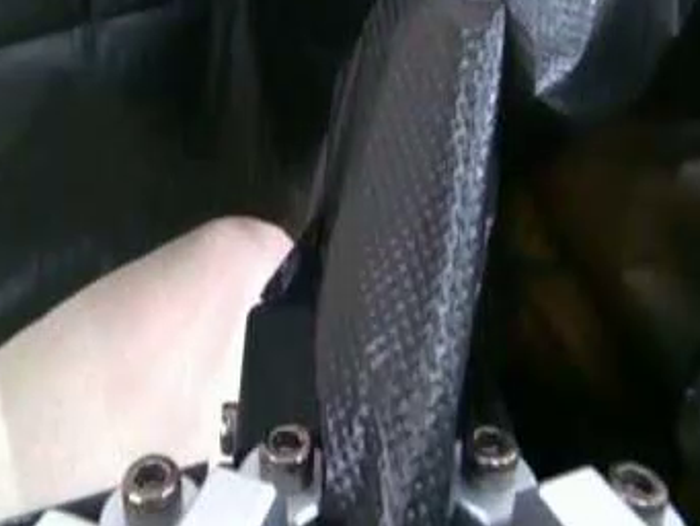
Prompt: Okay, the surface at (19, 321) versus the surface at (378, 405): which one's closer to the camera? Answer in JSON.
Response: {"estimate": "surface at (378, 405)"}

